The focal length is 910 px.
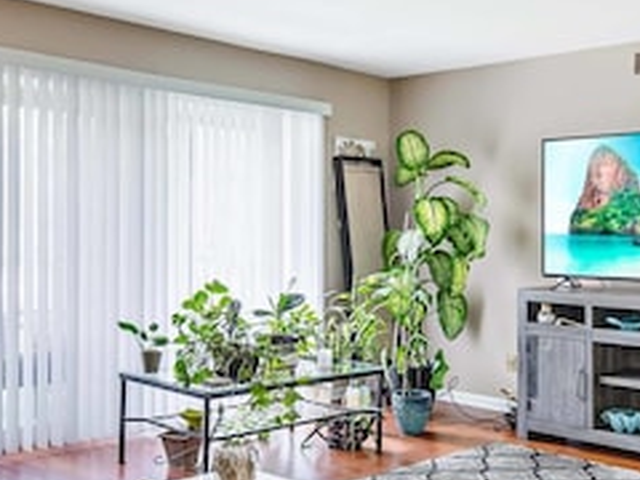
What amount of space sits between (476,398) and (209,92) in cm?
276

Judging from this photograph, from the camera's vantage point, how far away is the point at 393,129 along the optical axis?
22.7ft

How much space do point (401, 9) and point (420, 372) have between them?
7.36ft

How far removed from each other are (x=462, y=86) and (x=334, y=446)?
9.07 ft

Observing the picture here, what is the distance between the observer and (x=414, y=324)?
5871mm

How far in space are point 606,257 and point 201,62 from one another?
270 cm

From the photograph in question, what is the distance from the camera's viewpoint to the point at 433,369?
230 inches

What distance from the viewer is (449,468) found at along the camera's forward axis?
4560 millimetres

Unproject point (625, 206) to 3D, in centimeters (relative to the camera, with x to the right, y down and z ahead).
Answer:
(176, -19, 519)

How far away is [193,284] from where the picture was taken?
5598mm

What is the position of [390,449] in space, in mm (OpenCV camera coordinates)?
(406, 1184, 5089)

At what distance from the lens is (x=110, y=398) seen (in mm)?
5218

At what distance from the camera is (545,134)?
5915mm

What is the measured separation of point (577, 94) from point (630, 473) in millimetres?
2450

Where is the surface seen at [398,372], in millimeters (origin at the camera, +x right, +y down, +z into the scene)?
(521, 864, 5893)

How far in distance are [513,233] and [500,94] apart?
95 centimetres

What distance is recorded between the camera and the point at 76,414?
5.06m

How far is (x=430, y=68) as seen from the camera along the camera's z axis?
6433 millimetres
